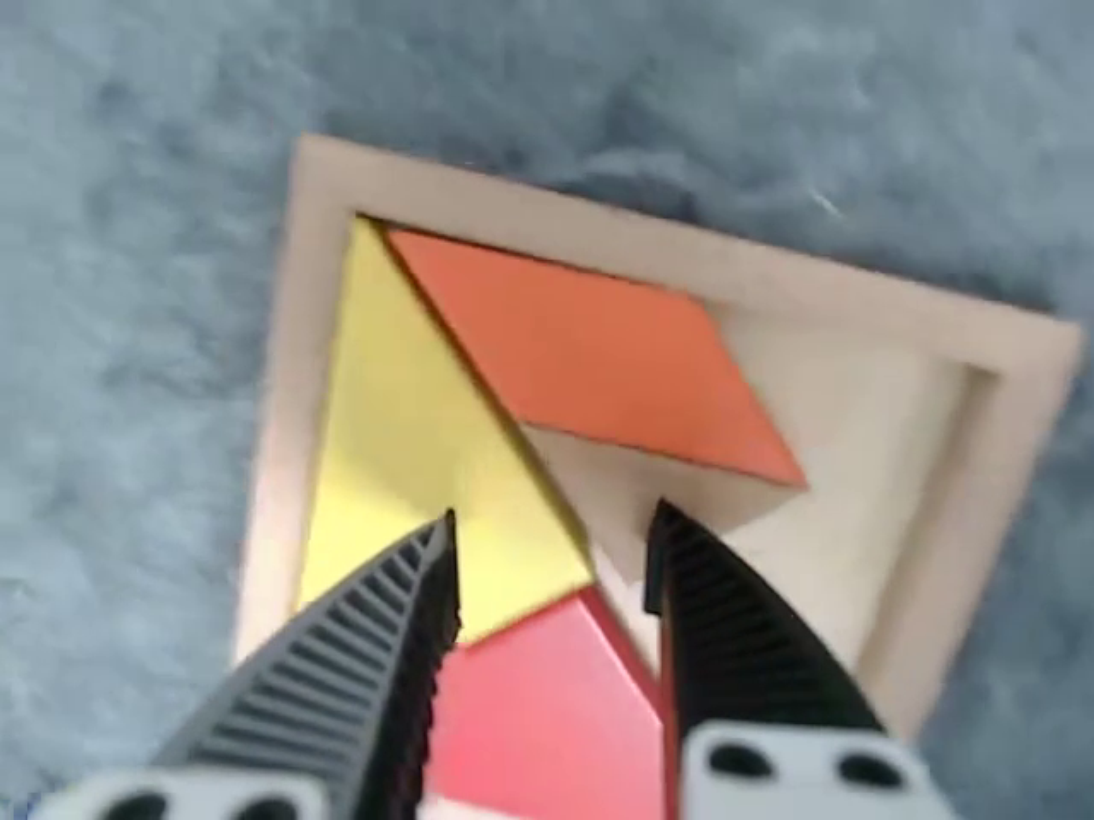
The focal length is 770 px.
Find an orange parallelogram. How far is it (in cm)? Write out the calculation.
Location: (590, 351)
Edges: (577, 435), (615, 278)
Span in pixels = √((615 - 577)² + (435 - 278)²) = 162 px
Real span ≈ 2.6 cm
Depth = focal length × real span / span in pixels = 770 × 2.6 / 162 = 12.4 cm
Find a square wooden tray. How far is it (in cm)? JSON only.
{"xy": [1009, 429], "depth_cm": 12.5}
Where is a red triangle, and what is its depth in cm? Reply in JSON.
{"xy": [547, 720], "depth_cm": 14.1}
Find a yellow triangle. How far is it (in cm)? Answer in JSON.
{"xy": [412, 429], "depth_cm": 12.8}
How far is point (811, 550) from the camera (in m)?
0.135
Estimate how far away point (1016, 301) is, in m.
0.121
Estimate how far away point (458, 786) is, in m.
0.147
